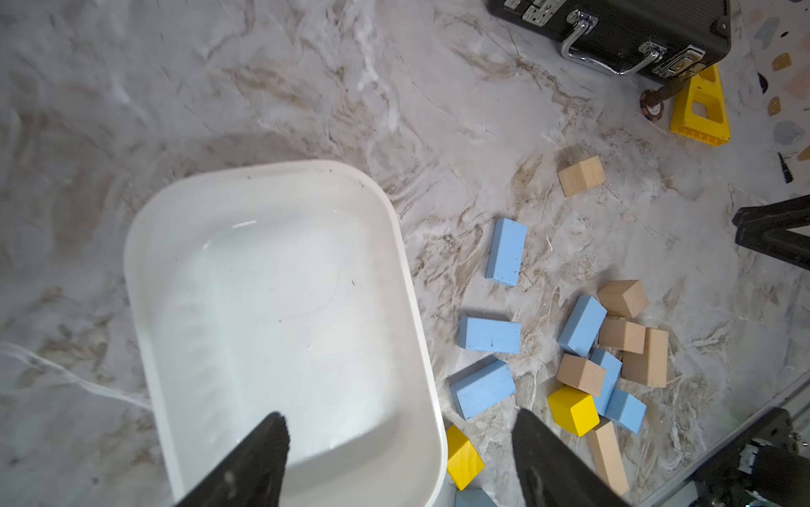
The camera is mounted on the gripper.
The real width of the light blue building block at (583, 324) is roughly 35 mm.
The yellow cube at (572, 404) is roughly 42 mm across.
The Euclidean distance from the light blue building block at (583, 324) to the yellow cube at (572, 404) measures 78 mm.
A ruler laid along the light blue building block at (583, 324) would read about 64 mm.
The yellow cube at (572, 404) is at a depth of 285 mm.
